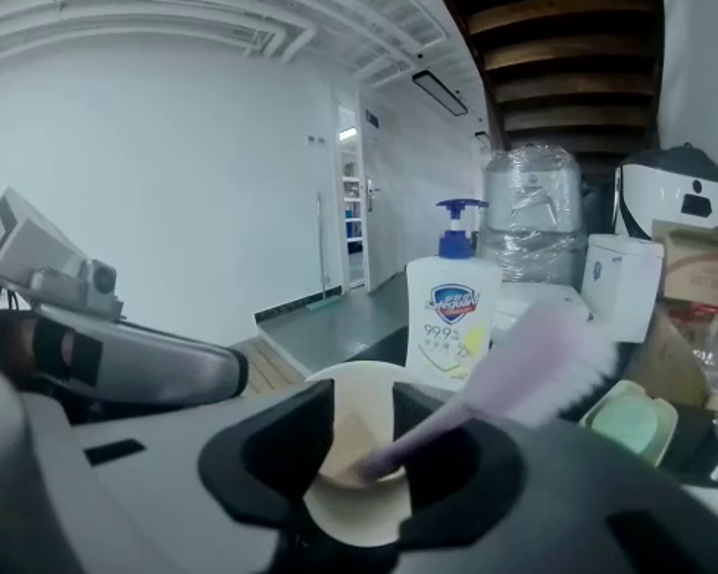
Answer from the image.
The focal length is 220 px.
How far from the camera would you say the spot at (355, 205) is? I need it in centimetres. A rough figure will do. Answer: 217 cm, roughly.
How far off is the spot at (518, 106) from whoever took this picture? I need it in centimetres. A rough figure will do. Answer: Roughly 115 cm from the viewpoint.
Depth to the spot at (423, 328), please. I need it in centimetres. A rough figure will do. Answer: Looks like 19 cm.
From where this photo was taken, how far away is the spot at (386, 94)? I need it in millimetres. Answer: Its depth is about 2004 mm.
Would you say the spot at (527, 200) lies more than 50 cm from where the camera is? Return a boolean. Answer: True
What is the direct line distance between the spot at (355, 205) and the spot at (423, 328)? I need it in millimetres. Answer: Somewhere around 2161 mm.
